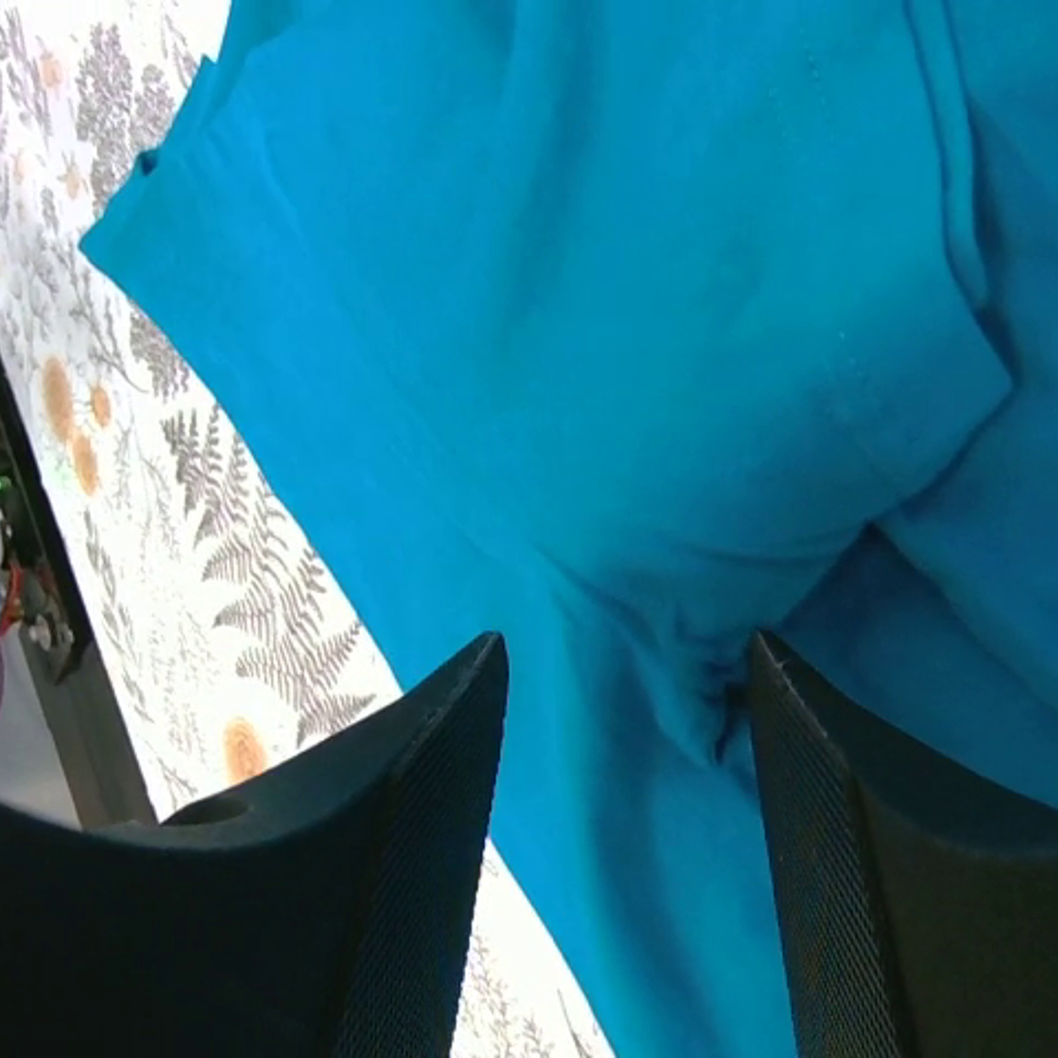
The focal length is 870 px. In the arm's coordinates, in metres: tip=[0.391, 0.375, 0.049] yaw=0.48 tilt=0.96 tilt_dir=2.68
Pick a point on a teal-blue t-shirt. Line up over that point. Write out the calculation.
Teal-blue t-shirt: at (893, 336)
Going straight down, the gripper lands at: (674, 634)
Gap right in the image ≈ 0.040 m
Gap up in the image ≈ 0.053 m
Image right, in the arm's axes = (cos(yaw), sin(yaw)) = (cos(0.48), sin(0.48)) = (0.887, 0.462)
Image up, in the arm's axes = (-sin(yaw), cos(yaw)) = (-0.462, 0.887)
Move = gap right × image right + gap up × image up = 0.040 × (0.887, 0.462) + 0.053 × (-0.462, 0.887) = (0.011, 0.065) m
New position = tip + move = (0.391, 0.375) + (0.011, 0.065) = (0.402, 0.440) m
Distance to move = √(0.011² + 0.065²) = 0.066 m
Already lined up (within 0.02 m)? 0.066 ≥ 0.02, so no
